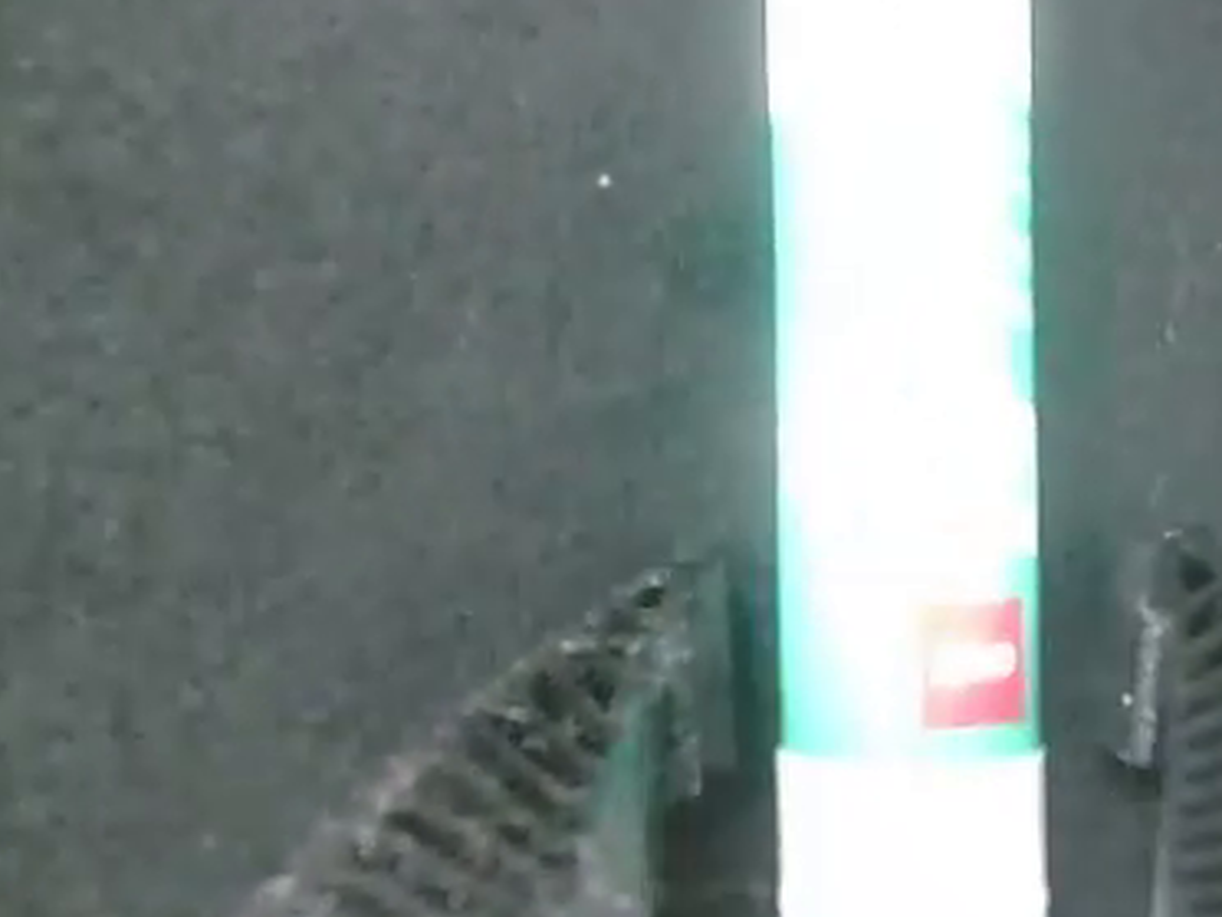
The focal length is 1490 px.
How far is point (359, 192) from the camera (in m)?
0.12
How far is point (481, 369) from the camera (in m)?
0.12
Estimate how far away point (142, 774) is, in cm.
12.1
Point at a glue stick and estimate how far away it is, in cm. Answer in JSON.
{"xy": [905, 465], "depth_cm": 11.3}
